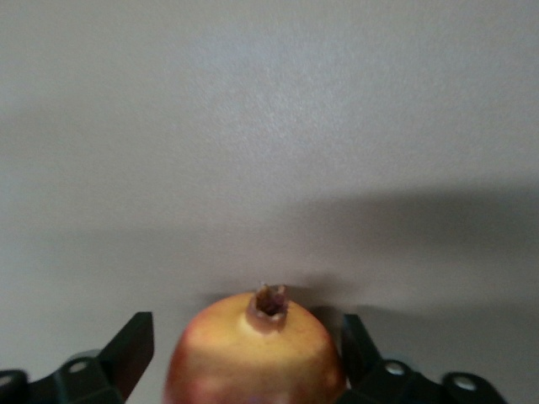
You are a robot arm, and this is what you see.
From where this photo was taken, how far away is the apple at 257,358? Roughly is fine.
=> About 12 centimetres.
